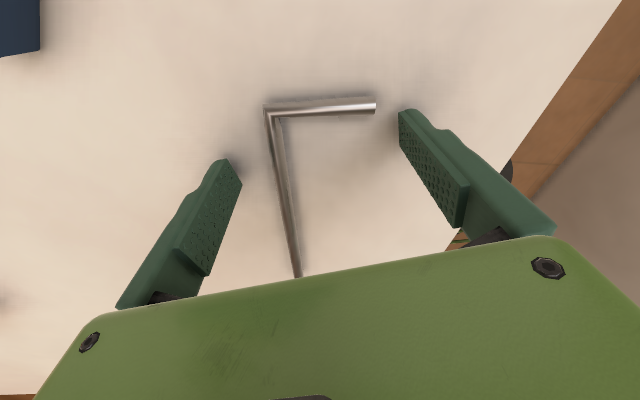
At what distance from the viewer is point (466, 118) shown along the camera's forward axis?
141 mm

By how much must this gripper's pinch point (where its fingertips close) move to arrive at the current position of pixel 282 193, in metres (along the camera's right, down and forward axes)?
(-0.022, 0.025, 0.018)

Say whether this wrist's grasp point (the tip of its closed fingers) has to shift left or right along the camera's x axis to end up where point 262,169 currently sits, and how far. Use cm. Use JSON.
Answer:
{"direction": "left", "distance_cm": 3.5}

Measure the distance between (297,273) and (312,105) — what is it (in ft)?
0.525

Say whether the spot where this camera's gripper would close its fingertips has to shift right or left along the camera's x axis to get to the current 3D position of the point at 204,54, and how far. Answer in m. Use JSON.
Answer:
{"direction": "left", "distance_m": 0.053}

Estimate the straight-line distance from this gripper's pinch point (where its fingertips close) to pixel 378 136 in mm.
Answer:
43

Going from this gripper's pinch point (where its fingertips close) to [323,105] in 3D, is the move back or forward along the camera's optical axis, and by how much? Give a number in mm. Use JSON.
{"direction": "back", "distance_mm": 19}

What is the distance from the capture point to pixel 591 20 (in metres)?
0.112

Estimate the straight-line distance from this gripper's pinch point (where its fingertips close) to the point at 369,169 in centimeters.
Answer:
4.5

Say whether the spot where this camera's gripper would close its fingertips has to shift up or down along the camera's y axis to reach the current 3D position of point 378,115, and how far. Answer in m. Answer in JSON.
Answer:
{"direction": "up", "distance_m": 0.021}

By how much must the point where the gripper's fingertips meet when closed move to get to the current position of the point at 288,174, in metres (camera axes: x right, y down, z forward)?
(-0.018, 0.012, 0.020)

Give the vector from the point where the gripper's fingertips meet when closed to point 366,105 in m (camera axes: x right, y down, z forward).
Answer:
(0.030, -0.021, -0.019)

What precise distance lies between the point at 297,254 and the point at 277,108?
0.129 meters

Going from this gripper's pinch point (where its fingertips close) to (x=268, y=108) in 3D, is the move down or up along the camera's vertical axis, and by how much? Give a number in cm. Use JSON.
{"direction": "up", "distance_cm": 2.0}

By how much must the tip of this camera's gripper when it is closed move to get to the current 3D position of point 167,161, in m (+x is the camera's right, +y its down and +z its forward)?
(-0.096, 0.004, 0.009)

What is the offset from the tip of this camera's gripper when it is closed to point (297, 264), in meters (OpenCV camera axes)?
(-0.017, 0.090, 0.074)

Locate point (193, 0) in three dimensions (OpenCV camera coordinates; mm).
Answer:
(-56, -88, 102)

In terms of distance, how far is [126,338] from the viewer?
5.1 centimetres

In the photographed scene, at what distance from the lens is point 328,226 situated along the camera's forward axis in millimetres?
199
